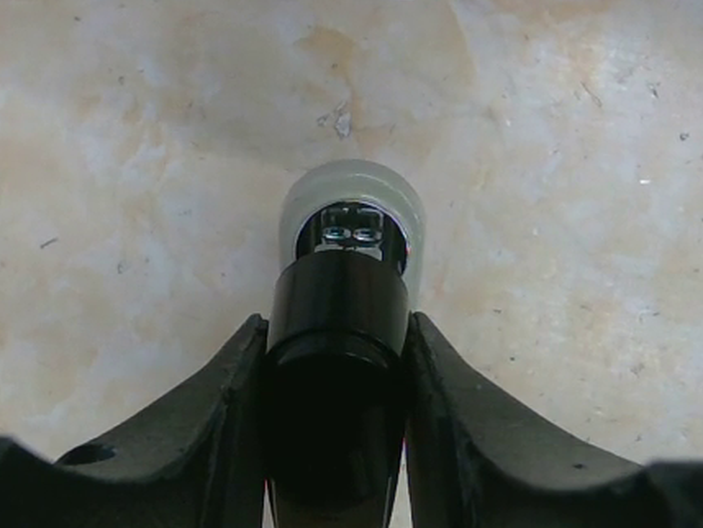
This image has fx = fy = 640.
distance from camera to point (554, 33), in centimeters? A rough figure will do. It's 21 centimeters away.
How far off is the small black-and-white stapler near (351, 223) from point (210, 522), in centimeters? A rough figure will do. Straight line: 8 centimeters.
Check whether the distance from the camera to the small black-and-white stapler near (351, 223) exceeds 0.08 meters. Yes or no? yes
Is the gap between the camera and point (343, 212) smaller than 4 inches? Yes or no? no
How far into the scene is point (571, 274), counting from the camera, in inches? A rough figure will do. It's about 8 inches away.
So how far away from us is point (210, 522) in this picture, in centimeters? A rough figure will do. Roughly 8 centimeters from the viewpoint.
